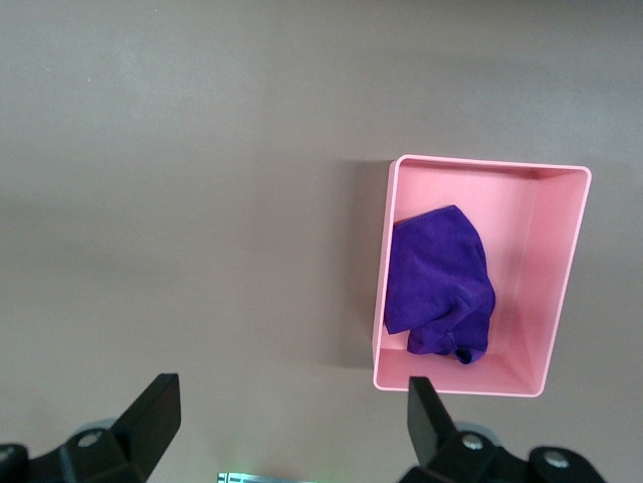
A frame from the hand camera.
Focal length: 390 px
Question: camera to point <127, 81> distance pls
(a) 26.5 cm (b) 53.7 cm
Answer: (b) 53.7 cm

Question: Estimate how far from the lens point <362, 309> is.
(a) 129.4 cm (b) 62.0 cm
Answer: (b) 62.0 cm

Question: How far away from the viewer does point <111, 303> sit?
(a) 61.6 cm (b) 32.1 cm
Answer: (a) 61.6 cm

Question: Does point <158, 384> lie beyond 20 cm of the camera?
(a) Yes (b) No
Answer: (b) No

